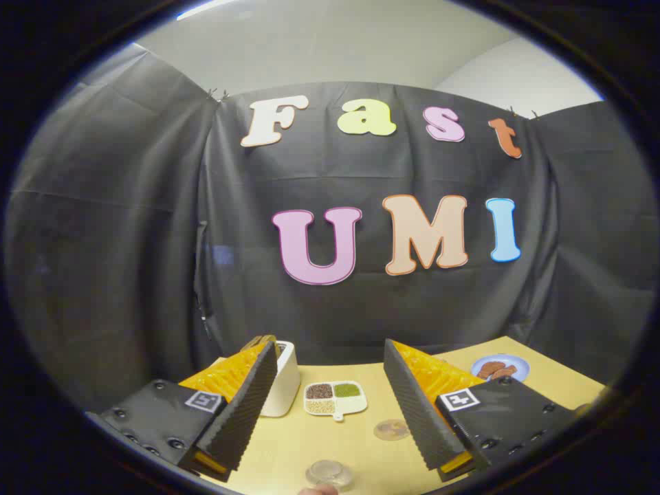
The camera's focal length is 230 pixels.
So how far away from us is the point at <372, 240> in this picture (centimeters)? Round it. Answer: Roughly 78 cm
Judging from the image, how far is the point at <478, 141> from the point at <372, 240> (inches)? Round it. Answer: Roughly 31 in
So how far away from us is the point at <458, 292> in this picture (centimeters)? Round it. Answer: Roughly 77 cm
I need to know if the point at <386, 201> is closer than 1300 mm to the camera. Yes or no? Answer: Yes
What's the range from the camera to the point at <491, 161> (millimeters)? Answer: Roughly 795 mm
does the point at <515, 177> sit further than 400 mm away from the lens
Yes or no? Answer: Yes
